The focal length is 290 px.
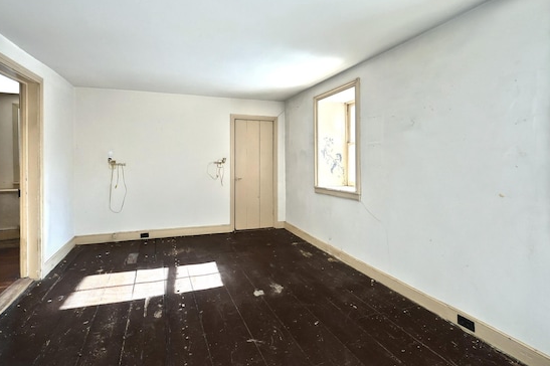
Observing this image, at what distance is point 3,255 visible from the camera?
355 cm

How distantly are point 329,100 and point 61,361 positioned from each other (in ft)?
13.1

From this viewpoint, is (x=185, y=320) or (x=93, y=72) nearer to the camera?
(x=185, y=320)

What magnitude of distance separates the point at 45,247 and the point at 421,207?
12.9 ft

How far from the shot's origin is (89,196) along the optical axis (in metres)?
4.22

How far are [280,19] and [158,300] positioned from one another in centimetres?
263

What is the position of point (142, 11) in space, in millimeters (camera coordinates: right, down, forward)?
(-968, -1244, 2040)

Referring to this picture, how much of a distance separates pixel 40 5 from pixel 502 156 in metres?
3.34

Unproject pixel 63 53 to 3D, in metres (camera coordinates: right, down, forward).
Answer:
(-2.16, -1.32, 2.82)

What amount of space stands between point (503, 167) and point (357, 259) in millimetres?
1807

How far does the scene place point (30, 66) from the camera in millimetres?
2829

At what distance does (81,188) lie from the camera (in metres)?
4.17

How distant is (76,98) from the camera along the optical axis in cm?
411

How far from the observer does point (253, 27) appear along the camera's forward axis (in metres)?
2.35

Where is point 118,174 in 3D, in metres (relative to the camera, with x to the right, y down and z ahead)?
(-2.46, -0.13, 4.34)

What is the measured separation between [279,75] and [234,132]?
1637 millimetres

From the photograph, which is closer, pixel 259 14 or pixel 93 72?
pixel 259 14

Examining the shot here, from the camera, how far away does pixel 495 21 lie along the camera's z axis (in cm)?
204

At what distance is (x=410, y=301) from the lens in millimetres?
2671

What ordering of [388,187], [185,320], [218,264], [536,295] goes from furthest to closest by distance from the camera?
1. [218,264]
2. [388,187]
3. [185,320]
4. [536,295]

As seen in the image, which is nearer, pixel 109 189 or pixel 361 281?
pixel 361 281

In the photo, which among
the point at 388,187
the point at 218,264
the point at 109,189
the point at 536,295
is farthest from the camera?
the point at 109,189

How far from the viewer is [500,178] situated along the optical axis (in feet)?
6.66
